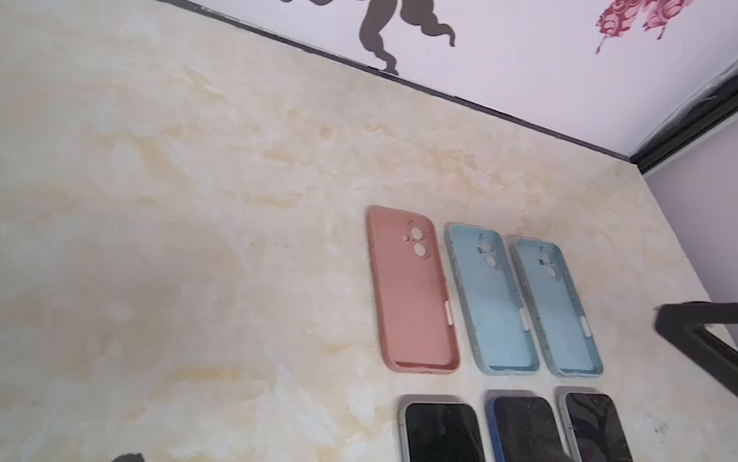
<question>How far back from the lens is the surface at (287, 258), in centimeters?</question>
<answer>about 34.1cm</answer>
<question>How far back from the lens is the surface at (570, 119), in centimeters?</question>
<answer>about 74.4cm</answer>
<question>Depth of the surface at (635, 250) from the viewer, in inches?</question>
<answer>about 24.8in</answer>
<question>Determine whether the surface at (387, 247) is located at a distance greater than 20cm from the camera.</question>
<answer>yes</answer>
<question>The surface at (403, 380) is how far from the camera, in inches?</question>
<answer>about 13.3in</answer>
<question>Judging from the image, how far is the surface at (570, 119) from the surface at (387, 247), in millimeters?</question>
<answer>about 511mm</answer>
